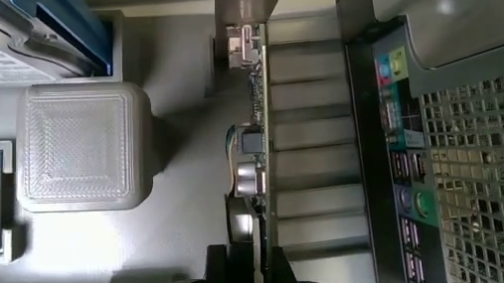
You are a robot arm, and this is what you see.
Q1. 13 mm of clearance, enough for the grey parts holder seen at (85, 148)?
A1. no

